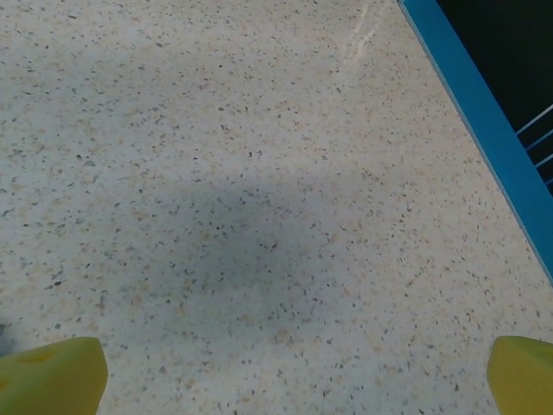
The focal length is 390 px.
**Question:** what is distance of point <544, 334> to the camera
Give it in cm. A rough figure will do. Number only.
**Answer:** 25

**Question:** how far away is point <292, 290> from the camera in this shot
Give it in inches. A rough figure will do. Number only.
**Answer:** 9

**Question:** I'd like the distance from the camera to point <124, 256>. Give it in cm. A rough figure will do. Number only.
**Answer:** 20

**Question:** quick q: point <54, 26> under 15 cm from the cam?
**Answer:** no

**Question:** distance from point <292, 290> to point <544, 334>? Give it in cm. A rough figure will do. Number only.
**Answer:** 18

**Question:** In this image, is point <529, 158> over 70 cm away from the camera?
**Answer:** no

